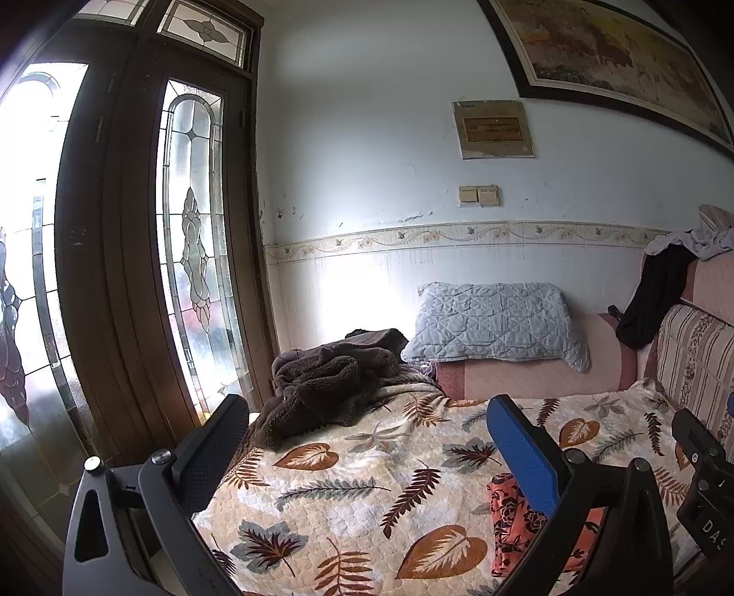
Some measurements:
<question>What distance separates the spot at pixel (474, 248) from the camera, in cm? A rough figure will do.</question>
<answer>111 centimeters</answer>
<question>The spot at pixel (510, 96): more than 49 centimeters from the lens or not? Yes or no?</question>
<answer>Yes</answer>
<question>Now determine: the spot at pixel (188, 328) or the spot at pixel (348, 249), which is farther from the camera?</question>
<answer>The spot at pixel (348, 249)</answer>
<question>Work out whether the spot at pixel (260, 170) or the spot at pixel (187, 475) is the more distant one.</question>
<answer>The spot at pixel (260, 170)</answer>
<question>is the spot at pixel (306, 160) closer than 80 centimeters to the camera
Yes or no?</question>
<answer>No</answer>
<question>How long would a straight line from the spot at pixel (187, 475) to the spot at pixel (306, 160) be, in cm? A rough figure will do.</question>
<answer>148 centimeters</answer>
